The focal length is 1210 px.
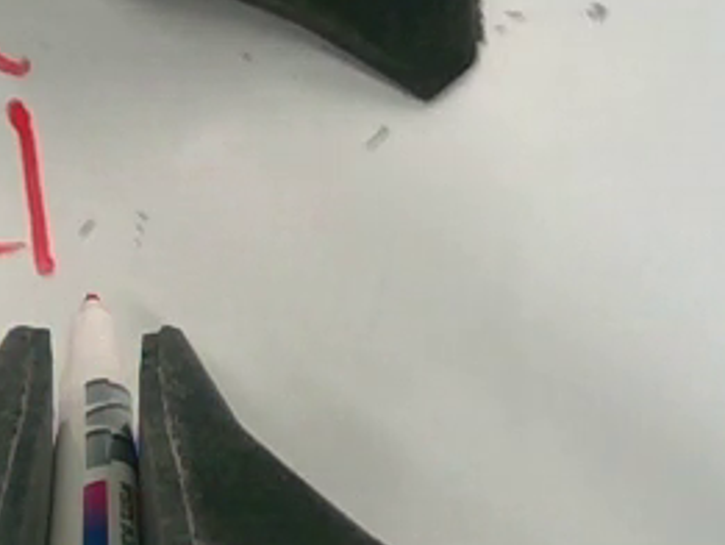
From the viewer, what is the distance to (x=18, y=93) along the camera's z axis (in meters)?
0.21

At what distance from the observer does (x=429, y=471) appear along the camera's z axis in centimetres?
22.8

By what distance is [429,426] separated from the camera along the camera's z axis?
0.23 m

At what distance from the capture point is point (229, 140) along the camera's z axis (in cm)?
21.3

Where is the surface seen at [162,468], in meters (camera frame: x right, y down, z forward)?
(-0.016, 0.016, 0.098)

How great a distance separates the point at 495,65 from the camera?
0.21m

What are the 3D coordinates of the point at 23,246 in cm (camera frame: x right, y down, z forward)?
(-6.5, -0.5, 22.3)

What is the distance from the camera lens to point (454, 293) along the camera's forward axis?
21.9 centimetres

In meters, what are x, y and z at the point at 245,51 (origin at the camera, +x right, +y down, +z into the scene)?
(-0.021, -0.039, 0.211)

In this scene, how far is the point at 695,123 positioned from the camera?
21.1 cm

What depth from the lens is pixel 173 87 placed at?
0.21 meters

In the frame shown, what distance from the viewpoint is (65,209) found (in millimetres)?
219

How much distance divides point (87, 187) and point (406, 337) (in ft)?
0.21
